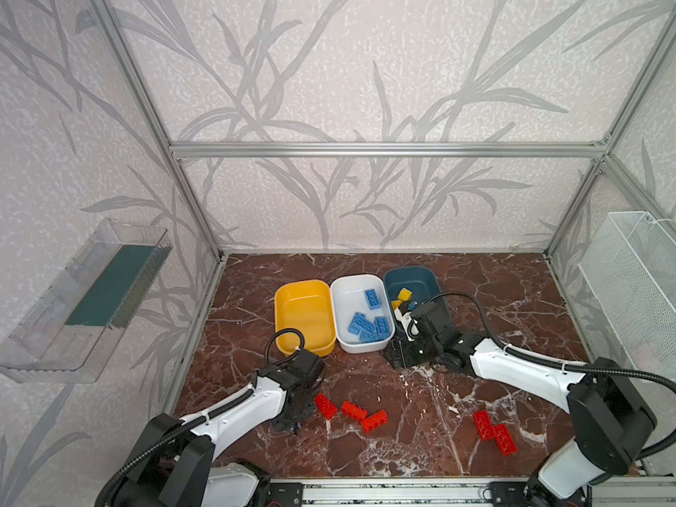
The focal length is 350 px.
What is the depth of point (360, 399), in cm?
89.9
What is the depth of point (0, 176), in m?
0.541
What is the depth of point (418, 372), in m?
0.945
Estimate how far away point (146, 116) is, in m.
0.867
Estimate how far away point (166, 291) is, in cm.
98.9
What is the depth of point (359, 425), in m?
0.846
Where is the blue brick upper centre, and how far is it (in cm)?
(365, 336), 100.4 cm
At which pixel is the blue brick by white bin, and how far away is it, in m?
(382, 323), 1.009 m
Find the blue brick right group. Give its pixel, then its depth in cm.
(372, 297), 107.4 cm
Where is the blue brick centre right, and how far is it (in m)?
(359, 322), 0.992 m
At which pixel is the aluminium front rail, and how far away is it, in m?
(321, 503), 0.763 m
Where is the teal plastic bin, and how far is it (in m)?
(423, 282), 1.125 m
